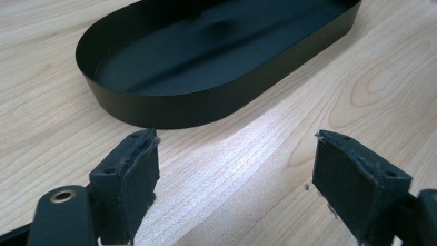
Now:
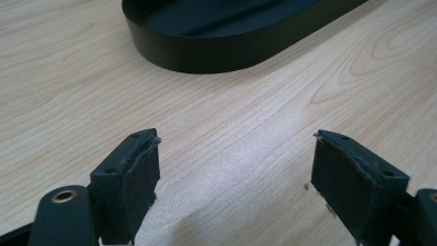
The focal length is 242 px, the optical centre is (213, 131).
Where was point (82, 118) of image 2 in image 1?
[24, 193]
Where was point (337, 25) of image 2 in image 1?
[314, 64]
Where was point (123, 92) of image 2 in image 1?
[76, 156]
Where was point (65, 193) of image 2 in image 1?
on the gripper
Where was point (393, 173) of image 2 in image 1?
on the gripper
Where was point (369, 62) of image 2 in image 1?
[349, 111]
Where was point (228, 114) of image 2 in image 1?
[194, 183]
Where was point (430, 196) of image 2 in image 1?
on the gripper
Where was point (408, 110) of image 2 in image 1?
hidden
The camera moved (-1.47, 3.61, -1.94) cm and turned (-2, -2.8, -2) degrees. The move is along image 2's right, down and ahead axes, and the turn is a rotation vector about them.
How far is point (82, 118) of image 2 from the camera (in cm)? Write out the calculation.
Same point in image 1: (24, 193)
Lens distortion: small
With the camera's turn undone = (24, 193) rotated by (2, 2.8, 2) degrees = (42, 176)
Shift in y = 176 − 118 = 58 px
Pixels from centre = 176 − 131 = 45 px
Depth = (focal length × move down − pixels from centre × move ahead) ÷ shift = (242 × 3.61 − 45 × (-1.94)) ÷ 58 = (873.62 − (-87.3)) ÷ 58 = 960.92 ÷ 58 = 16.6 cm
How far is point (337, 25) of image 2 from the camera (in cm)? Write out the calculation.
Same point in image 1: (314, 64)
Lens distortion: small
With the camera's turn undone = (314, 64) rotated by (2, 2.8, 2) degrees = (332, 57)
Shift in y = 57 − 25 = 32 px
Pixels from centre = 57 − 131 = -74 px
Depth = (focal length × move down − pixels from centre × move ahead) ÷ shift = (242 × 3.61 − (-74) × (-1.94)) ÷ 32 = (873.62 − 143.56) ÷ 32 = 730.06 ÷ 32 = 22.8 cm
